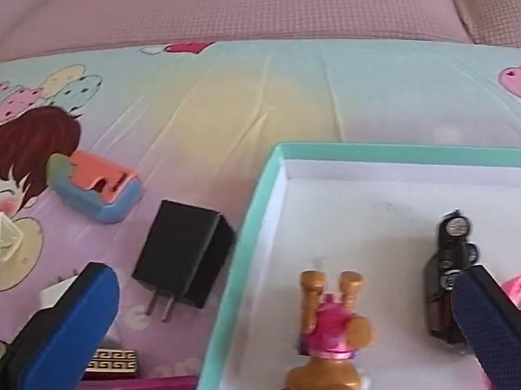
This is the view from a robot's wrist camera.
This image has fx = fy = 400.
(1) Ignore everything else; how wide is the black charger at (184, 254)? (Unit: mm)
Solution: 45
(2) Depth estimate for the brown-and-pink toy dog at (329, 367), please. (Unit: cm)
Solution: 14.3
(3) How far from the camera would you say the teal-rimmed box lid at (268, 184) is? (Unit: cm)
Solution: 23.0
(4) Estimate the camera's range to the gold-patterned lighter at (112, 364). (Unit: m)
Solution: 0.169
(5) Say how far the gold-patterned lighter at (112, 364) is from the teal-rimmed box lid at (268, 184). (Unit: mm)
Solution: 133
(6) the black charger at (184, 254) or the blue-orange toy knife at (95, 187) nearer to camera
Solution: black charger
